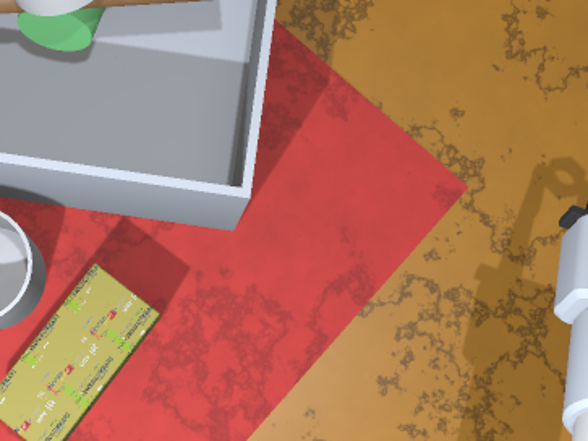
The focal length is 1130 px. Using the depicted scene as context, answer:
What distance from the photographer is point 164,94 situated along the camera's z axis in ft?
3.056

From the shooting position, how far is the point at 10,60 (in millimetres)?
920

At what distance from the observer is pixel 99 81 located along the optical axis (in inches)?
36.47

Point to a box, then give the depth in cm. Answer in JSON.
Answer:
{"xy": [72, 360], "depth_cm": 81.3}

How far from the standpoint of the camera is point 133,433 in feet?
2.932

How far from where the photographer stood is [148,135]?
3.035 feet

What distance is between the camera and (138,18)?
938 millimetres
